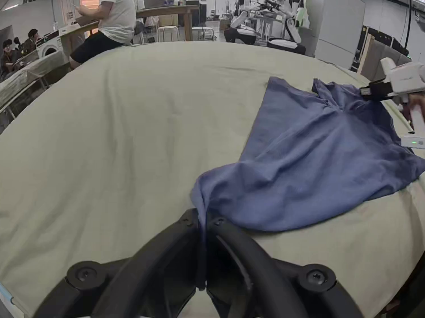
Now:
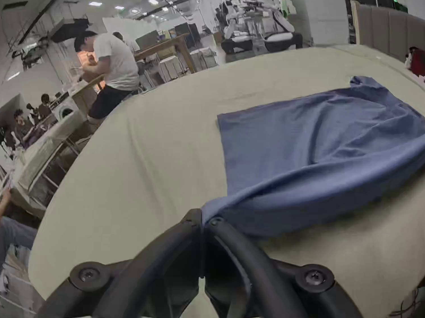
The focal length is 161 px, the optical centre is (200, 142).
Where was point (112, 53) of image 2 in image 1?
[116, 1]
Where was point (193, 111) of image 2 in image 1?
[181, 67]
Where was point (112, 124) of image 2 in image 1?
[91, 65]
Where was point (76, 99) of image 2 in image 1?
[63, 40]
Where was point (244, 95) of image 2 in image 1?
[238, 68]
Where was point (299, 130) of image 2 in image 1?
[291, 108]
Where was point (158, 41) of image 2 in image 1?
[165, 4]
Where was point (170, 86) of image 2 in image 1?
[163, 45]
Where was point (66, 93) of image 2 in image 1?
[56, 32]
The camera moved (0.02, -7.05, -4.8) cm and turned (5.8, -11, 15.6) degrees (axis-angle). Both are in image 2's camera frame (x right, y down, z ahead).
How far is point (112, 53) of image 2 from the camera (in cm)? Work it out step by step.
Same point in image 1: (116, 1)
Lens distortion: too large to triangulate
Estimated depth: about 111.5 cm
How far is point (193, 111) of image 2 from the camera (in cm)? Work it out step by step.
Same point in image 1: (181, 67)
Lens distortion: too large to triangulate
Estimated depth: about 55.5 cm
